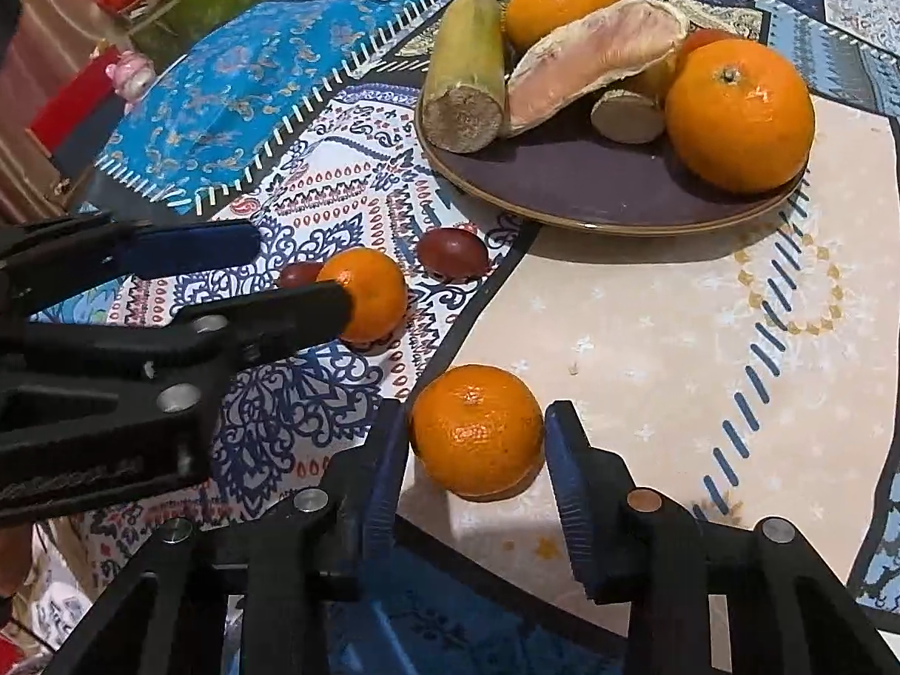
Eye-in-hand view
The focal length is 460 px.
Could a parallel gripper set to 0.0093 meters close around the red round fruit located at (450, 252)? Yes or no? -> No.
